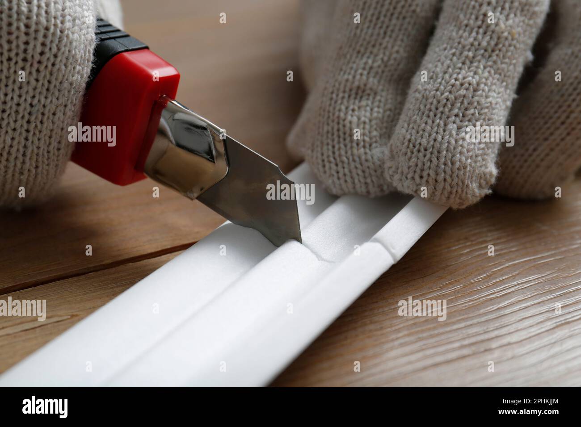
the red plastic knife handle @ (122, 105) depth estimate (cm): 19.9
